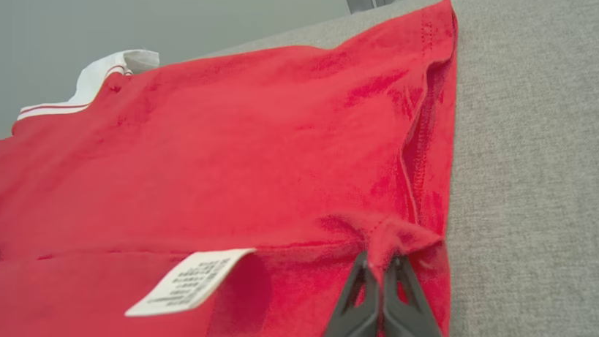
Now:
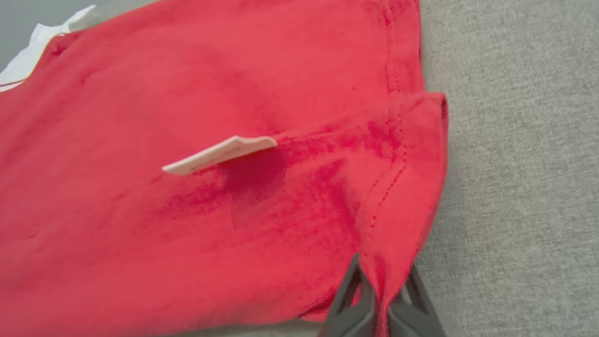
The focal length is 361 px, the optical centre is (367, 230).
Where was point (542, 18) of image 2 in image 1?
out of view
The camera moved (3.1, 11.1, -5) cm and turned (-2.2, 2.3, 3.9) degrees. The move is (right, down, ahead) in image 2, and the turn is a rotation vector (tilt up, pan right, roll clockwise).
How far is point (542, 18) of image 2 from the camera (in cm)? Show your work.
Match in image 1: out of view, so can't triangulate
Depth ≈ 15.6 cm
